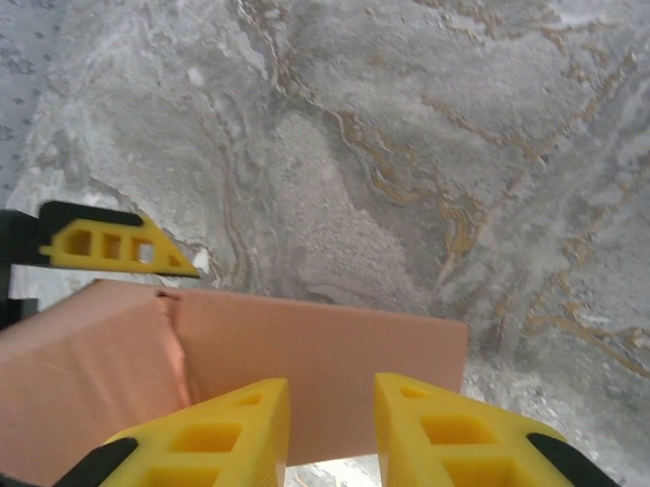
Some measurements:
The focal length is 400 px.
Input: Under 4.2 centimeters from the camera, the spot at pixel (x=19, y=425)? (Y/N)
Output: N.
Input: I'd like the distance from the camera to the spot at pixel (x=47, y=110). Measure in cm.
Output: 59.7 centimeters.
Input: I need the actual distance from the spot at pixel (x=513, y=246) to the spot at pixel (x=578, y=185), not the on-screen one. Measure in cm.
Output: 3.6 centimeters.
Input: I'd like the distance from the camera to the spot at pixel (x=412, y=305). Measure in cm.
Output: 20.1 centimeters.
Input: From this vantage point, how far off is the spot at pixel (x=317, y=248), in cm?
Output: 24.4 centimeters.
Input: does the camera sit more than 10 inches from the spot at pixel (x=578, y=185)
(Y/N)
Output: N.
